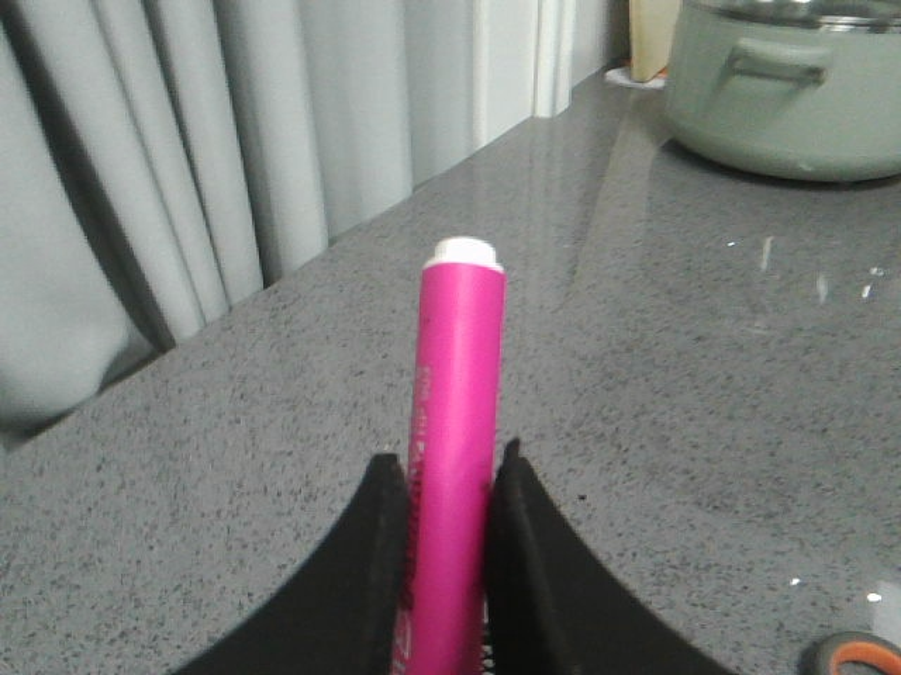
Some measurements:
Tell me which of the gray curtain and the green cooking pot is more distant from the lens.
the green cooking pot

